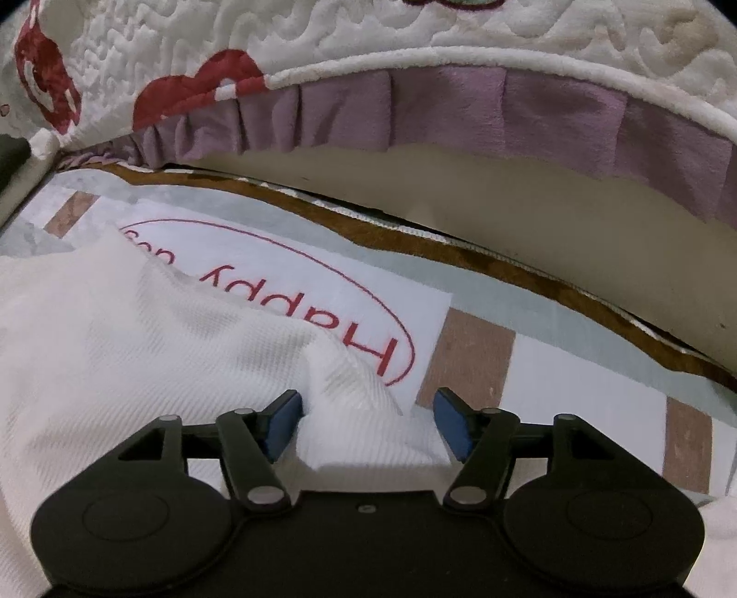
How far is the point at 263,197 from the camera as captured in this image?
259 mm

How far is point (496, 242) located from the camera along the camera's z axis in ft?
0.719

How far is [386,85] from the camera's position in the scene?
0.154m

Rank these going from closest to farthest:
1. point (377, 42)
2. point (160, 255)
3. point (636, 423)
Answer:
point (377, 42) → point (636, 423) → point (160, 255)

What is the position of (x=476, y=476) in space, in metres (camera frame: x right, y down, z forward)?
(0.023, 0.033, 0.064)

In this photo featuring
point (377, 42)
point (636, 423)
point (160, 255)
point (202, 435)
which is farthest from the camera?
point (160, 255)

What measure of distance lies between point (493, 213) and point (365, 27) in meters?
0.137

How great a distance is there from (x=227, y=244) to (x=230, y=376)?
0.353ft

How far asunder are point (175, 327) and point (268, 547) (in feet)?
0.621

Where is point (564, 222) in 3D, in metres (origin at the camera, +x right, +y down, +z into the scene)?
(0.119, -0.058, 0.178)

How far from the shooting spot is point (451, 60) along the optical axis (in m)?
0.129

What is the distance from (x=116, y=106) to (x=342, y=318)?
329 millimetres

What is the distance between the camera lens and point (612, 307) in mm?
213

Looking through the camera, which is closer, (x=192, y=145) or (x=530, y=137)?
(x=530, y=137)

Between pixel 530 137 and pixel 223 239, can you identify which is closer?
pixel 530 137

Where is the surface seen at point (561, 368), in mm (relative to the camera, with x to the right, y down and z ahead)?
(124, 33, 194)

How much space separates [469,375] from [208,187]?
26.3cm

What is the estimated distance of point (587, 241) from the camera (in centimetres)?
18.0

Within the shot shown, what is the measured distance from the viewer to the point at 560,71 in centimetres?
10.7

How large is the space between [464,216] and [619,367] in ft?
0.508

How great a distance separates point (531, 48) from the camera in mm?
107

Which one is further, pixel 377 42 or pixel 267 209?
pixel 267 209

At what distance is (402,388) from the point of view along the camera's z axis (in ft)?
0.614
